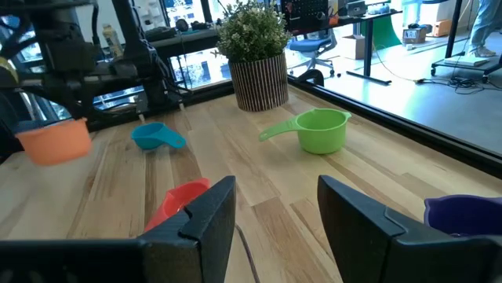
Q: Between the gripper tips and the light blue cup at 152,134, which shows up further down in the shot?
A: the gripper tips
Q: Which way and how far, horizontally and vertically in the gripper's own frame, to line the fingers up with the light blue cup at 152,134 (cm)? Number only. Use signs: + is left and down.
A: 21.1, 10.2
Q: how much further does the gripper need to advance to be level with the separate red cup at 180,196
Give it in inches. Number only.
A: 7.2
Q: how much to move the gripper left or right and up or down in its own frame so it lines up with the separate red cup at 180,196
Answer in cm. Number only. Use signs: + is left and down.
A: 10.7, 12.2
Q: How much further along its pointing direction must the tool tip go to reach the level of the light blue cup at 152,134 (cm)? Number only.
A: 36.8
